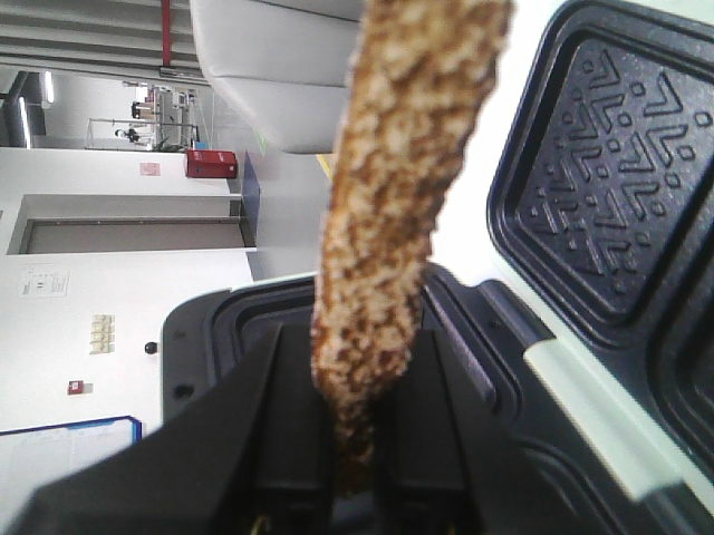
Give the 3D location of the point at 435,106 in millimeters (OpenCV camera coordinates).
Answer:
(9, -16, 65)

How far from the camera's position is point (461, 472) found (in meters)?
0.075

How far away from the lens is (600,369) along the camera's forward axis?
24.2 cm

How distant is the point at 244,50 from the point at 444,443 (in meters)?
1.058

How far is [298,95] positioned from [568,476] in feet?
3.094

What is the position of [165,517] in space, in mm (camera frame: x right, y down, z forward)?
(-20, 29, 58)

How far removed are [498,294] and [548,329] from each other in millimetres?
34

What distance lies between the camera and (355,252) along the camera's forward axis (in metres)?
0.075

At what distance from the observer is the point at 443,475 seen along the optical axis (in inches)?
2.91

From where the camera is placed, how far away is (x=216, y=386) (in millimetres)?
86

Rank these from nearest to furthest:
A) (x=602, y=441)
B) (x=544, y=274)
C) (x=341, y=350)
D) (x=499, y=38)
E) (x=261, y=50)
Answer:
1. (x=499, y=38)
2. (x=341, y=350)
3. (x=602, y=441)
4. (x=544, y=274)
5. (x=261, y=50)

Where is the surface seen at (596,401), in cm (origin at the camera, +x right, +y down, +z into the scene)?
(10.2, 6.8, 23.6)

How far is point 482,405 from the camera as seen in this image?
8.8 centimetres

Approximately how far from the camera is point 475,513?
2.66 inches

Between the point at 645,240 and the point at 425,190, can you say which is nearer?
the point at 425,190

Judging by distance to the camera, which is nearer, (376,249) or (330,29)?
(376,249)

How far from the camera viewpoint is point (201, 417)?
7.7 cm

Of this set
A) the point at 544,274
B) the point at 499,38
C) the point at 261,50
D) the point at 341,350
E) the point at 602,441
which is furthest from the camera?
the point at 261,50

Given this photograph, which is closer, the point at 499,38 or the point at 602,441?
the point at 499,38

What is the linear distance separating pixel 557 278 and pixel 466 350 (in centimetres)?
5.8

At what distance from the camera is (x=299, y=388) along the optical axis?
0.299 feet

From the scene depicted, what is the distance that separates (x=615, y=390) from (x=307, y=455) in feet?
0.650
